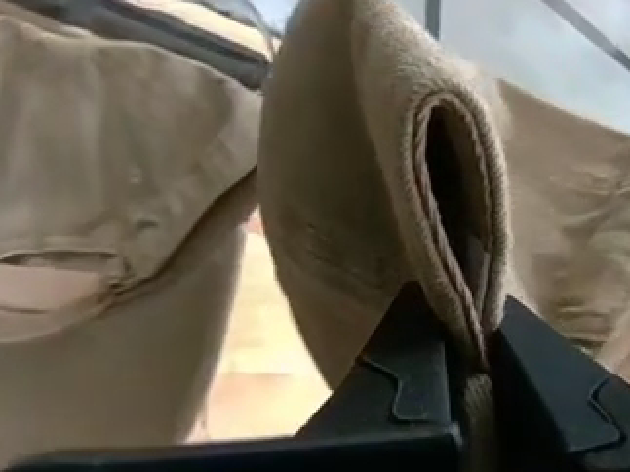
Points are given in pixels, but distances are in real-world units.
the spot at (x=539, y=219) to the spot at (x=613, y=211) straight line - 0.027 m.
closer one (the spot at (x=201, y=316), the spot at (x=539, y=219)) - The spot at (x=539, y=219).
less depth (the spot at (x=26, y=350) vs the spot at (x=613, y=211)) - The spot at (x=613, y=211).
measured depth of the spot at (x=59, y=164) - 0.327 m.
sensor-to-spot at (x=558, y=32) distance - 2.627 m.
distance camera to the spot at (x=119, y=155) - 0.324 m.
